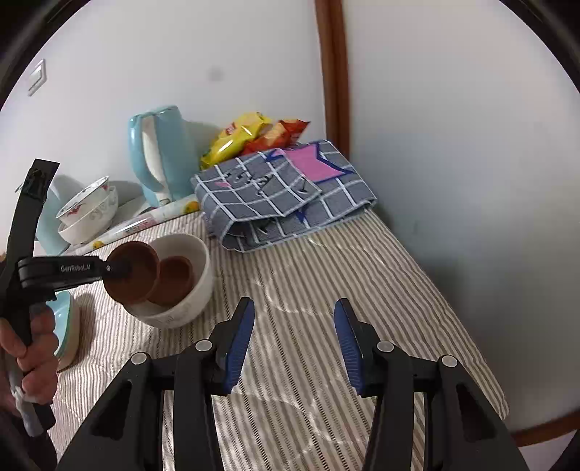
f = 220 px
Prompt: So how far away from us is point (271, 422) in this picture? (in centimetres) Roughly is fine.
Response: 15 centimeters

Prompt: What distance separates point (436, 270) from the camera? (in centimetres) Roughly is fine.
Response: 37 centimeters

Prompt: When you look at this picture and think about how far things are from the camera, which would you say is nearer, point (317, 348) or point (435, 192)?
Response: point (317, 348)

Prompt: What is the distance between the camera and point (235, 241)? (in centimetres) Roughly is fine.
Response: 31 centimeters

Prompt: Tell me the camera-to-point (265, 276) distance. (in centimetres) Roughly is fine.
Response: 28 centimeters

